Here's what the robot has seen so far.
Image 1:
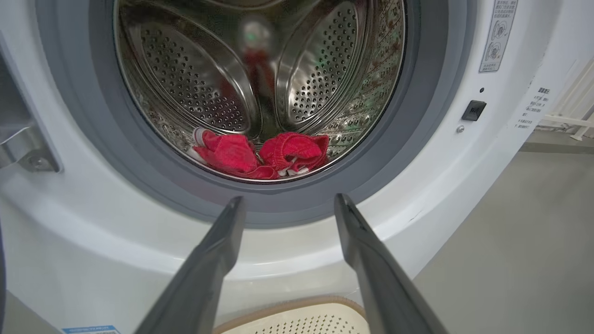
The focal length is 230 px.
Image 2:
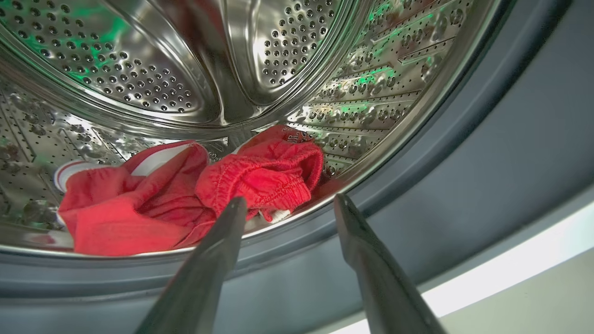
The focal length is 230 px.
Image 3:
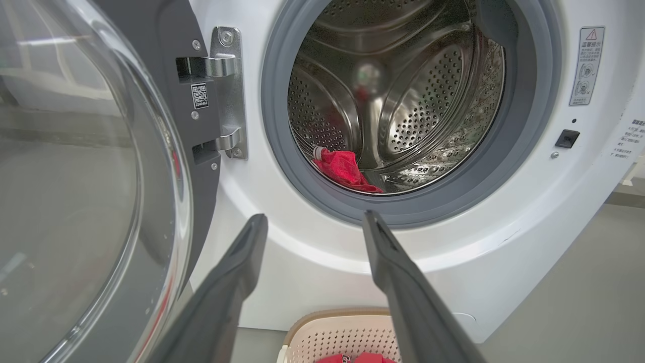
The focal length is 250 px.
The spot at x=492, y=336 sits 19.6 inches from the camera.
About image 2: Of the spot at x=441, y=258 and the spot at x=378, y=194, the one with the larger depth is the spot at x=378, y=194.
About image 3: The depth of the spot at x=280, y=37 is 8.9 inches.
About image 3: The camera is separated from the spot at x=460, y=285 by 15.0 inches.
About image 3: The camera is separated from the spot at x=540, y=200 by 12.2 inches.
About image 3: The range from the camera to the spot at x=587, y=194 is 11.3 inches.
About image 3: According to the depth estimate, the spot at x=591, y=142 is 10.5 inches from the camera.
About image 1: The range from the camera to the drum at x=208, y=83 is 17.6 inches.
